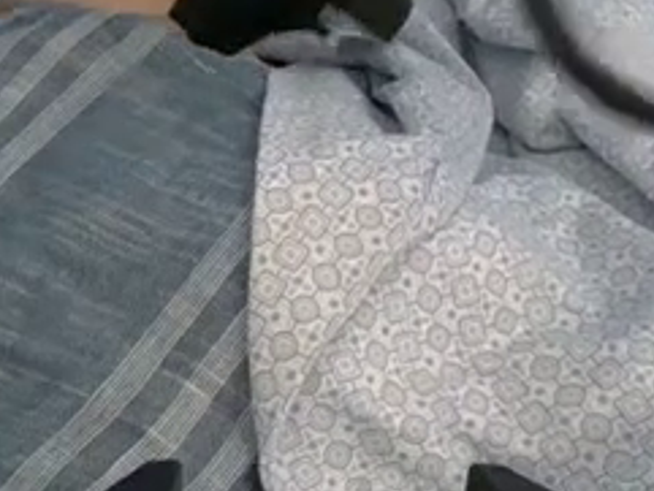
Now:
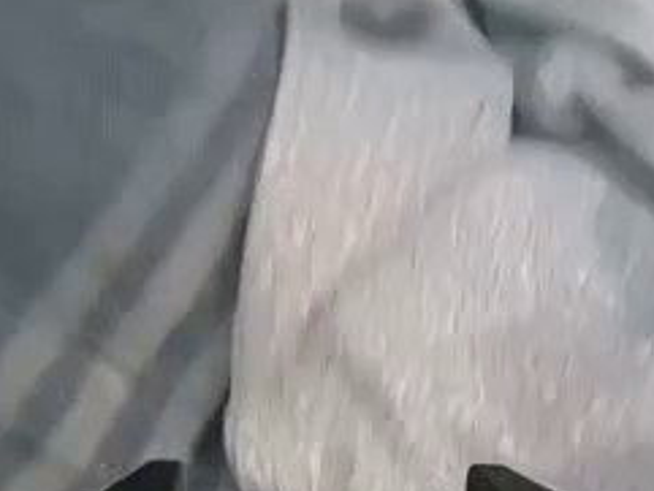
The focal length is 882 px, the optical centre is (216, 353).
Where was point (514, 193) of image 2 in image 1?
[496, 218]
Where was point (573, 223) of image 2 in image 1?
[556, 233]
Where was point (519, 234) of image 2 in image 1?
[508, 246]
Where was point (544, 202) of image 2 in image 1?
[528, 215]
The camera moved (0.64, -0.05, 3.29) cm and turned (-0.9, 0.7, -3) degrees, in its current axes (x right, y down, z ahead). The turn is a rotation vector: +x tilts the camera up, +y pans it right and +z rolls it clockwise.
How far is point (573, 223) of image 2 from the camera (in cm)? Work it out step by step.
Match in image 1: (556, 233)
Lens distortion: small
Corrected for the turn = (556, 233) rotated by (0.9, -0.7, 3) degrees = (551, 237)
Disparity in x = 551 - 573 = -22 px
Pixels from centre = 551 - 216 = 335 px
Depth = (focal length × move right - pixels from centre × move ahead) / disparity = (882 × 0.64 - 335 × 3.29) / (-22) = (564.48 - 1102.15) / (-22) = -537.67 / (-22) = 24.4 cm
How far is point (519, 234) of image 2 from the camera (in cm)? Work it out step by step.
Match in image 1: (508, 246)
Lens distortion: small
Corrected for the turn = (508, 246) rotated by (0.9, -0.7, 3) degrees = (502, 248)
Disparity in x = 502 - 519 = -17 px
Pixels from centre = 502 - 216 = 286 px
Depth = (focal length × move right - pixels from centre × move ahead) / disparity = (882 × 0.64 - 286 × 3.29) / (-17) = (564.48 - 940.94) / (-17) = -376.46 / (-17) = 22.1 cm
